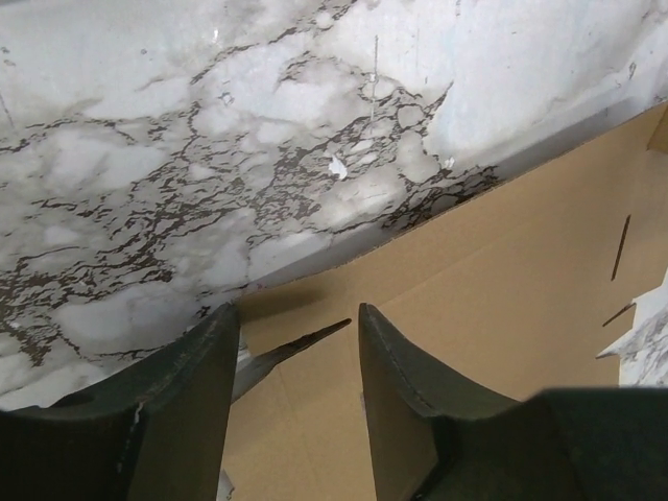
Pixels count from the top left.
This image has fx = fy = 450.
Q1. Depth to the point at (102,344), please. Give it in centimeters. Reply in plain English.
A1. 13.4 centimeters.

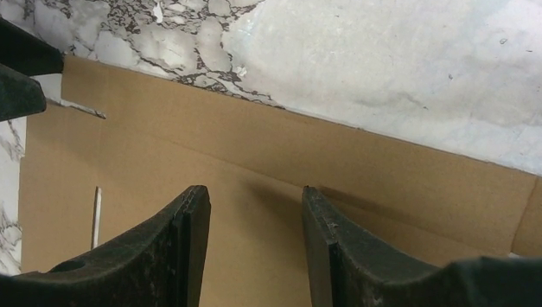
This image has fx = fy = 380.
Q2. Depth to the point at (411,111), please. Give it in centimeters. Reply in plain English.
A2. 13.3 centimeters.

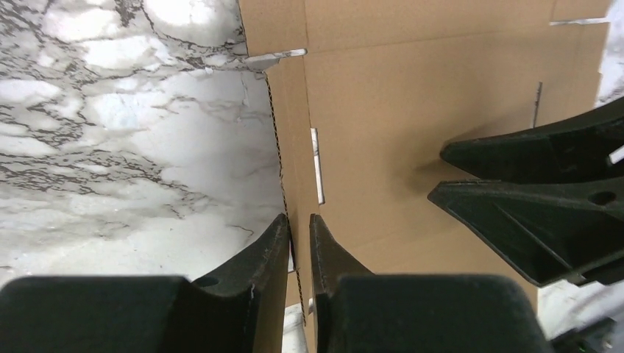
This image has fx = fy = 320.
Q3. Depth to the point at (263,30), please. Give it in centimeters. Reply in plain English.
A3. 15.7 centimeters.

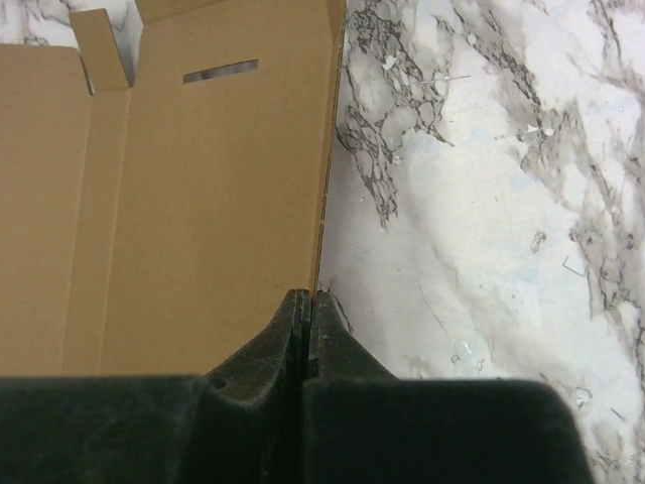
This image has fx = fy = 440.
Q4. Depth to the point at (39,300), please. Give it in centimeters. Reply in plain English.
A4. 24.2 centimeters.

